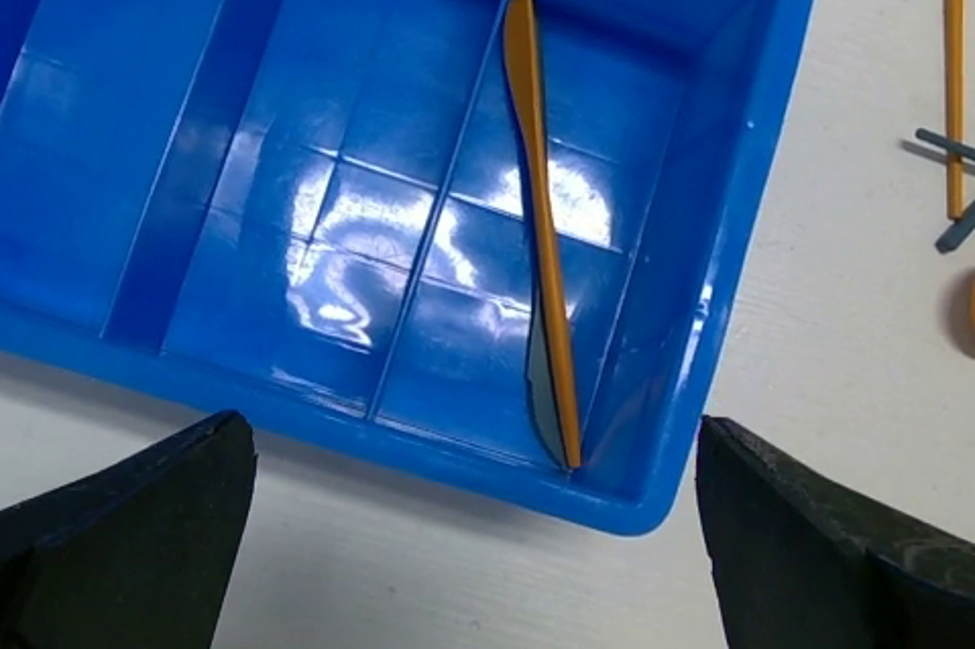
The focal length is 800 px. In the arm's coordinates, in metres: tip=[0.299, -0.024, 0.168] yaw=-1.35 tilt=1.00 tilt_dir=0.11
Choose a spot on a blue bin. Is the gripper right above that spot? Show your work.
Blue bin: at (760, 153)
Spot straight below the gripper: (415, 429)
Offset right in the image: about 0.098 m
Offset up in the image: about 0.086 m
Image right, in the arm's axes = (cos(yaw), sin(yaw)) = (cos(-1.35), sin(-1.35)) = (0.219, -0.976)
Image up, in the arm's axes = (-sin(yaw), cos(yaw)) = (0.976, 0.219)
Move = offset right * image right + offset up * image up = 0.098 * (0.219, -0.976) + 0.086 * (0.976, 0.219) = (0.105, -0.077) m
Goal = tip + move = (0.299, -0.024) + (0.105, -0.077) = (0.404, -0.101) m
Distance to move = sqrt(0.105^2 + (-0.077)^2) = 0.130 m
Lined up (within 0.02 m)? 0.130 >= 0.02, so no
